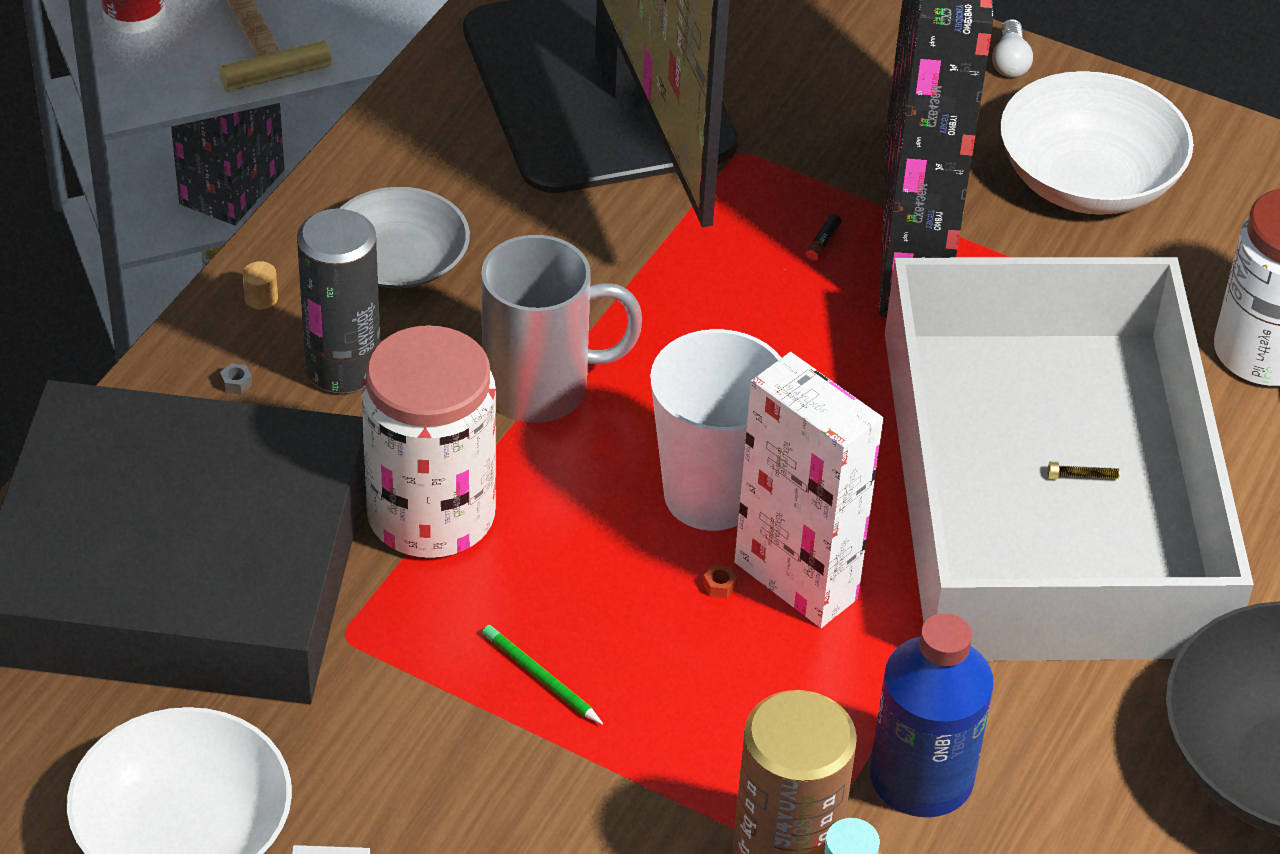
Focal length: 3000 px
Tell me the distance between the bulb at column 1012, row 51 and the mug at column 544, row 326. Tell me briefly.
Looks like 0.52 m.

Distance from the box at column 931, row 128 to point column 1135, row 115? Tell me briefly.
Around 0.32 m, point to point.

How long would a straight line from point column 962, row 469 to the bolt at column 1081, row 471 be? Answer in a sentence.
It comes to 0.08 m.

